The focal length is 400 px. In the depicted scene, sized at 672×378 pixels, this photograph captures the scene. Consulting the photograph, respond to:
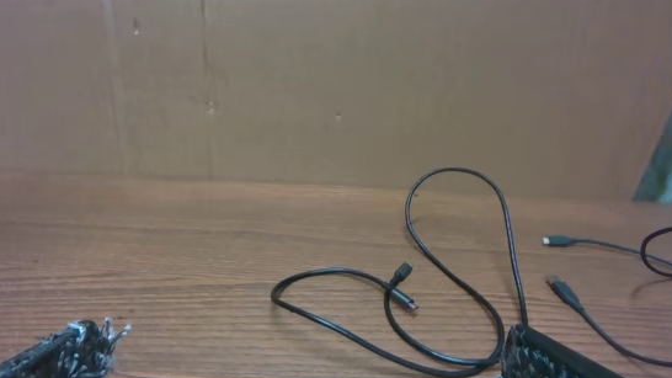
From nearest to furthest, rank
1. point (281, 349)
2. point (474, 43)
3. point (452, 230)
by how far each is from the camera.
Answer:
point (281, 349), point (452, 230), point (474, 43)

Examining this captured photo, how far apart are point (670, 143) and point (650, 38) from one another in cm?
16.4

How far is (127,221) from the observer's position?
0.50 metres

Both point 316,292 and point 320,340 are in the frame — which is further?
point 316,292

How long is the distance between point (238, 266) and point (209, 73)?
0.994 feet

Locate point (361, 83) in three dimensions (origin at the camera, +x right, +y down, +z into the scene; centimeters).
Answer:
(3.5, -15.2, 58.3)

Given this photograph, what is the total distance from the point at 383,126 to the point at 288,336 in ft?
1.20

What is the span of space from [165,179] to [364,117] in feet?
1.08

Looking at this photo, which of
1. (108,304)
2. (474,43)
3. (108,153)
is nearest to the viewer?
(108,304)

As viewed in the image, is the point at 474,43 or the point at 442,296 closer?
the point at 442,296

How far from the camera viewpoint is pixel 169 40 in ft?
1.82

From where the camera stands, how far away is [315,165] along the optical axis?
628mm

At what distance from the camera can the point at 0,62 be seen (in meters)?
0.56

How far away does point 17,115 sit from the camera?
0.59 meters

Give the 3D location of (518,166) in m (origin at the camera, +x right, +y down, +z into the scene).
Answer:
(0.280, -0.034, 0.634)

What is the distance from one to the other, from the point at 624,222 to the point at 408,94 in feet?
1.15

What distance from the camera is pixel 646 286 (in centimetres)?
44.0

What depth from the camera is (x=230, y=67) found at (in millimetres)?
571

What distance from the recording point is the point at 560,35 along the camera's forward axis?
56.3cm

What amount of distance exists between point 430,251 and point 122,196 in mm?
433

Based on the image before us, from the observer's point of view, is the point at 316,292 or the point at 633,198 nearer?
the point at 316,292

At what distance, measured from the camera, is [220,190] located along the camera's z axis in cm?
60.1

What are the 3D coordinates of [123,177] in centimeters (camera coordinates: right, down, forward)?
(-34.2, -1.8, 62.0)
